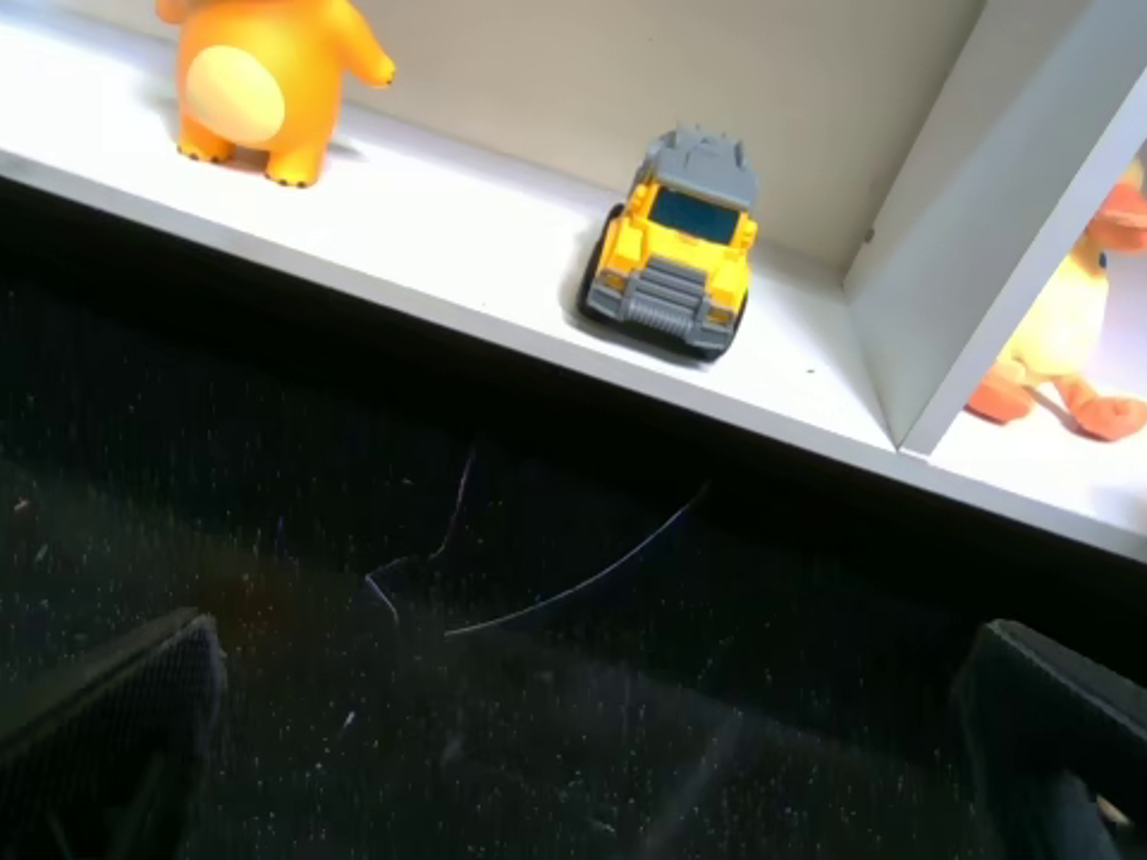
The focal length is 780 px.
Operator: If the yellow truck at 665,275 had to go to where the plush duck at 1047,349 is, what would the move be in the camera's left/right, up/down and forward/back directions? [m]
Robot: Right 0.186 m, down 0.019 m, forward 0.069 m.
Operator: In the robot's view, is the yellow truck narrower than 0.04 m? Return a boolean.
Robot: False
